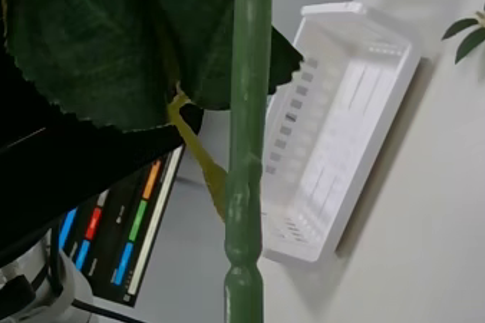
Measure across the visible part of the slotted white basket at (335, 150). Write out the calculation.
Real size ≈ 35.5 cm
Opposite edges: (284, 258), (370, 9)
Size in pixels = sqrt((370 - 284)^2 + (258 - 9)^2) = 263 px
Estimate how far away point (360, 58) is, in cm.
93.5
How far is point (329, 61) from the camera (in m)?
0.97
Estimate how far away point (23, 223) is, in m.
0.12
